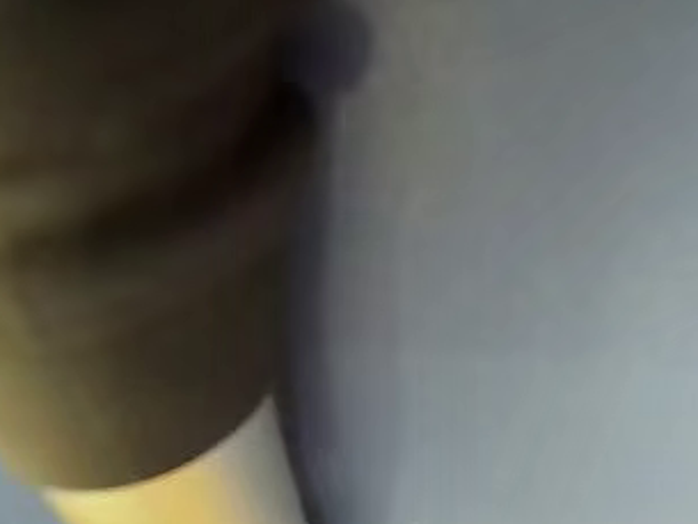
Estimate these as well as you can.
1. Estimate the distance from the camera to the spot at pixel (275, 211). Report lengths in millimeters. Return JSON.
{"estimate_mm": 75}
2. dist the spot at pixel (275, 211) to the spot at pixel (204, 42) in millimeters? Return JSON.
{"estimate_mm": 18}
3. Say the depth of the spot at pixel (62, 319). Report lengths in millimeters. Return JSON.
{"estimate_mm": 67}
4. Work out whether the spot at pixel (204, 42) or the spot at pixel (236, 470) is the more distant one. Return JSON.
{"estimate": "spot at pixel (236, 470)"}
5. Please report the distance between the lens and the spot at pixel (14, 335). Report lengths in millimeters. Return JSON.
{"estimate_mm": 68}
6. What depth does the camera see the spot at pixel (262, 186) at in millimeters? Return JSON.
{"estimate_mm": 73}
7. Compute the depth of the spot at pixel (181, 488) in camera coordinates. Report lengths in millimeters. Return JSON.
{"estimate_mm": 84}
